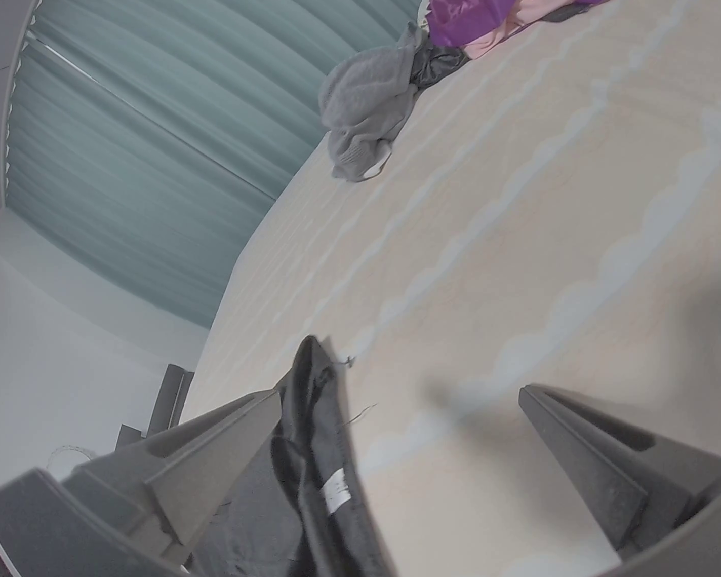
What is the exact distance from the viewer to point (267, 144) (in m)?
1.387

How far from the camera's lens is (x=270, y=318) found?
39.3cm

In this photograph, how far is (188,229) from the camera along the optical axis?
5.667 feet

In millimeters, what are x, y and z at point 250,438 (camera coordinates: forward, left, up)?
(79, 37, -50)

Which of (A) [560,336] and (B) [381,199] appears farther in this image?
(B) [381,199]

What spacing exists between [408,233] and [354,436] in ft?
0.475

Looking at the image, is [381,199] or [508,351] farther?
[381,199]

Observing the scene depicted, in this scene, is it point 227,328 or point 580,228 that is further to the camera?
point 227,328

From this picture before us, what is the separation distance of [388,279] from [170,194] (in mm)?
1976

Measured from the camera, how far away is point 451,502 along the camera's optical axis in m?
0.087

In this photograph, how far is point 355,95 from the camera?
30.8 centimetres

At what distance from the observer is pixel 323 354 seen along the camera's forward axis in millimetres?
197

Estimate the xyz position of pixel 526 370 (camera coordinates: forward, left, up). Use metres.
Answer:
(0.089, -0.064, -0.033)

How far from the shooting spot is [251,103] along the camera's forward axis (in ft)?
3.965

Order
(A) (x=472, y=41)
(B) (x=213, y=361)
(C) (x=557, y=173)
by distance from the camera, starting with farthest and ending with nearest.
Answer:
(B) (x=213, y=361), (A) (x=472, y=41), (C) (x=557, y=173)

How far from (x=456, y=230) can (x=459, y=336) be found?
0.225 ft

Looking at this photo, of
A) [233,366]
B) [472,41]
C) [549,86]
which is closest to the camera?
[549,86]

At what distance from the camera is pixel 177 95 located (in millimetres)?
1103

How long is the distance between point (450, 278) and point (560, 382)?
3.16 inches

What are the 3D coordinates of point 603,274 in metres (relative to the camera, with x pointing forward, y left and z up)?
(0.075, -0.092, 0.003)

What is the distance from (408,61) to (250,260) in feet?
2.589

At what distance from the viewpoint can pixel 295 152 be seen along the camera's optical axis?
56.79 inches

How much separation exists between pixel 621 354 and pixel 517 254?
0.066m
